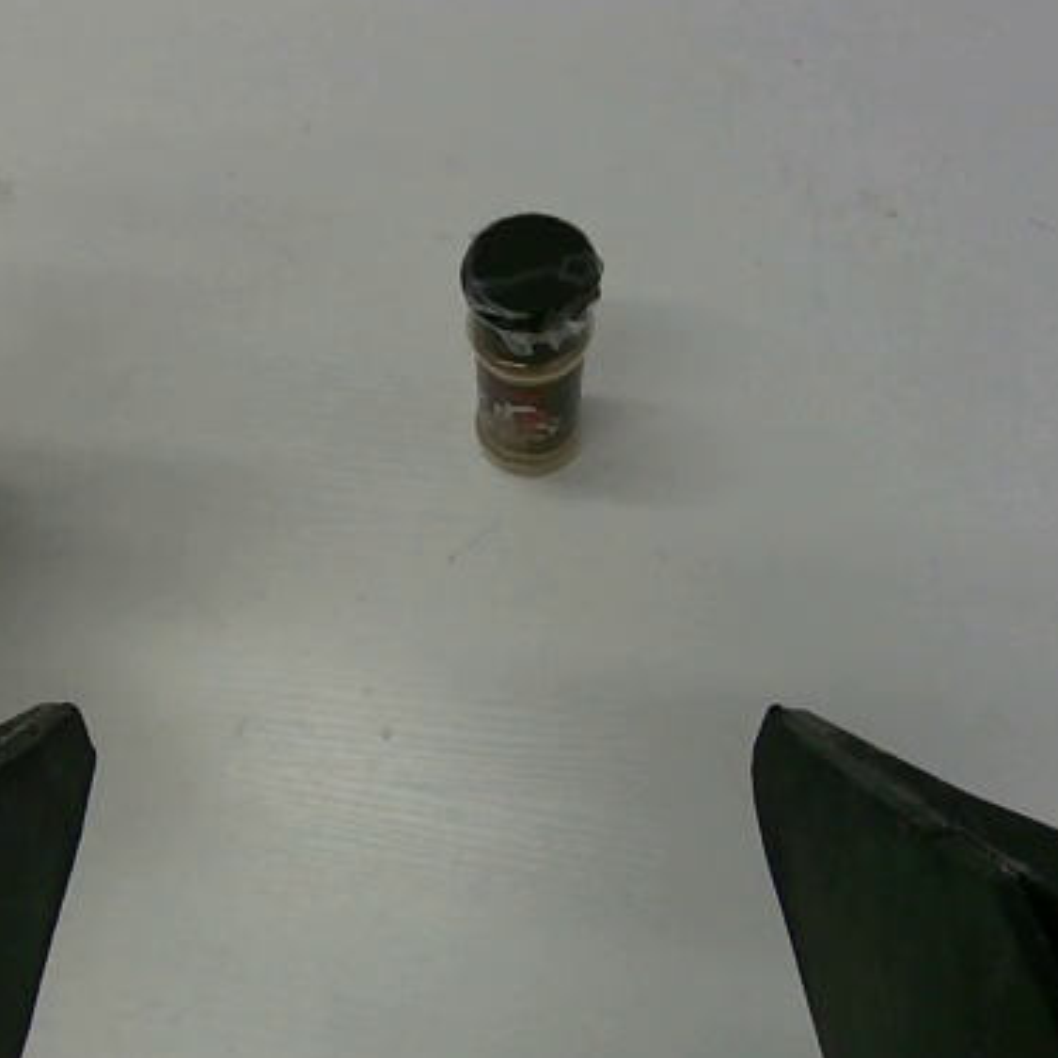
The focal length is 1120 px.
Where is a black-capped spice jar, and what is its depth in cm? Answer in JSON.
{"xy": [531, 269], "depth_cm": 32.2}
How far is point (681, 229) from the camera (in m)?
0.44
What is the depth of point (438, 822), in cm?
37.4
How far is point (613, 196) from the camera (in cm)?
45.3
